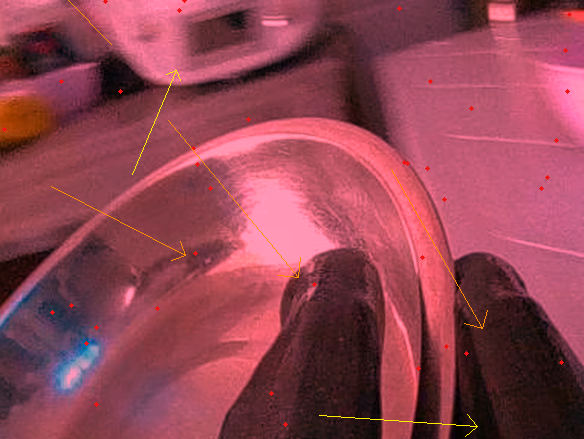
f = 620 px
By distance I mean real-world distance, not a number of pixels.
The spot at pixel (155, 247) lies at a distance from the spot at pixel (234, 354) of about 4.4 centimeters.
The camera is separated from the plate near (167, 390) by 18.4 centimeters.
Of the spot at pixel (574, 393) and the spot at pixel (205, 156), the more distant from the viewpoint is the spot at pixel (205, 156).
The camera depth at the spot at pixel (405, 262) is 10.1 centimeters.
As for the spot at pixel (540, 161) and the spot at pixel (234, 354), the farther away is the spot at pixel (540, 161).
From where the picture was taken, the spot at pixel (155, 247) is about 19.8 centimeters away.
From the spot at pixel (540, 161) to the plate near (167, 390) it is 25.2 centimeters.
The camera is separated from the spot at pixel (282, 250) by 18.0 centimeters.
